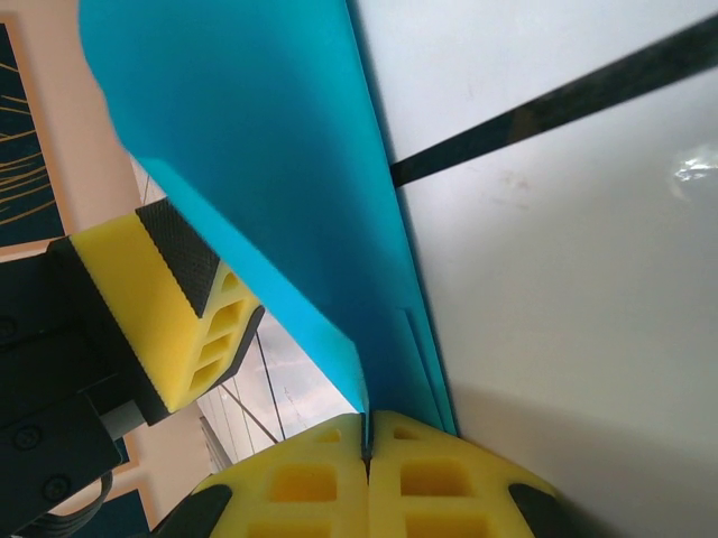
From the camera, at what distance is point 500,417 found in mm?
69

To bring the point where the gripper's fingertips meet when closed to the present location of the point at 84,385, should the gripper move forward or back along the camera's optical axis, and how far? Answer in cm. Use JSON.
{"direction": "forward", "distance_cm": 3.5}

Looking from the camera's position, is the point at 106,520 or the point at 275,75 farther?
the point at 106,520

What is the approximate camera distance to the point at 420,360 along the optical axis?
7.9 cm

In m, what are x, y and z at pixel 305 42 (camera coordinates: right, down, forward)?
(-0.008, -0.037, 0.070)

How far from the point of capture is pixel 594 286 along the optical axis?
5.0cm

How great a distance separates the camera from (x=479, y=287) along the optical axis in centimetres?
6.6

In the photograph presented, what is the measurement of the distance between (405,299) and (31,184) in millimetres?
725

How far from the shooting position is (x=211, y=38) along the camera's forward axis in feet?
0.229

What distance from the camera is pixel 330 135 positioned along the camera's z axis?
0.074 metres

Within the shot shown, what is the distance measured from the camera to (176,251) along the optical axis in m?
0.097

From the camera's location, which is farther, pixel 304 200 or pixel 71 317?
pixel 71 317

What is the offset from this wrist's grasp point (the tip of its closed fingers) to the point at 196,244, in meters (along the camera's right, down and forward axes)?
(-0.036, -0.040, 0.000)

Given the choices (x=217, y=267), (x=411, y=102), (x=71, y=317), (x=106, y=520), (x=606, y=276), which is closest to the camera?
(x=606, y=276)

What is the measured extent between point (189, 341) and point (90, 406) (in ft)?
0.156

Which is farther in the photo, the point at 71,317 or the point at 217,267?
the point at 71,317

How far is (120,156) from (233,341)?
2.155 ft

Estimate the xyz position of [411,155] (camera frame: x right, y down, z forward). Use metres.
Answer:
(0.009, -0.019, 0.072)

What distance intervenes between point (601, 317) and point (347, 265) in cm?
4.2

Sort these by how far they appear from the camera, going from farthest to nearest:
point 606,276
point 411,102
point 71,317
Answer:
point 71,317 > point 411,102 > point 606,276

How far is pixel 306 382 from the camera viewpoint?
0.153 meters

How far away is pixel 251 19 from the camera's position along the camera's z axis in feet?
0.228

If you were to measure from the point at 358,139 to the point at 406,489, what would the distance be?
5.7 cm

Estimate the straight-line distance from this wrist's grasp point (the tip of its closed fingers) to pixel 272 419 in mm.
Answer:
141

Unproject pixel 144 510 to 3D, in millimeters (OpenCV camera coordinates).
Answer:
(-325, 359, 664)

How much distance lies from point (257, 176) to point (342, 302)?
27mm

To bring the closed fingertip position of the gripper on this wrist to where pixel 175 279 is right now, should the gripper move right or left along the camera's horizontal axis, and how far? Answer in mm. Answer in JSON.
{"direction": "left", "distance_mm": 44}
